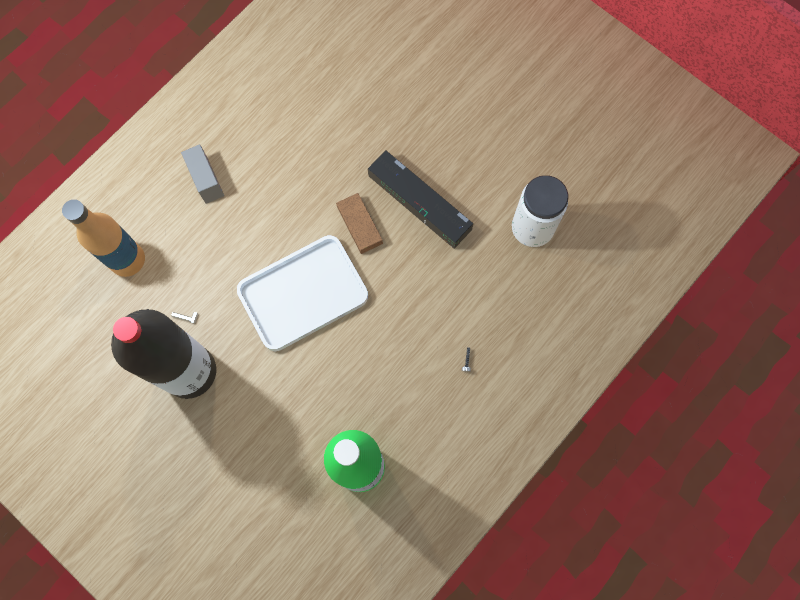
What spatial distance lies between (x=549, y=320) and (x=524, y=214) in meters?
0.187

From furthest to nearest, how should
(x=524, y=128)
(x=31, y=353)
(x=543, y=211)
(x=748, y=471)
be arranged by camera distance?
(x=748, y=471) > (x=524, y=128) > (x=31, y=353) > (x=543, y=211)

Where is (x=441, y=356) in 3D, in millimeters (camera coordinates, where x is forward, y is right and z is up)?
(1348, 66, -90)

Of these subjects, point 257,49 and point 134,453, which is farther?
point 257,49

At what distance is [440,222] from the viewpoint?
1.368m

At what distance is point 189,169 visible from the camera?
1374mm

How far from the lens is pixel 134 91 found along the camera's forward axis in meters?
2.370

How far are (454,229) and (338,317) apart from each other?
0.233m

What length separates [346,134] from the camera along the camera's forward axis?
4.740 ft

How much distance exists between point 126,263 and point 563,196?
68.3 centimetres

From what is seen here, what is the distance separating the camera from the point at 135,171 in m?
1.432

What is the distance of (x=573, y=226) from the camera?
1.400 m

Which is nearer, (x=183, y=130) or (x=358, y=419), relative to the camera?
(x=358, y=419)

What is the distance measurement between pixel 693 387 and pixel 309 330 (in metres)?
1.209

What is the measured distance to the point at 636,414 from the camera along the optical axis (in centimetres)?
213.2

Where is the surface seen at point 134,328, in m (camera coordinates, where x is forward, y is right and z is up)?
(1.045, -0.326, -0.035)

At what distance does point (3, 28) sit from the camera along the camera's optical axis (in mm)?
2423
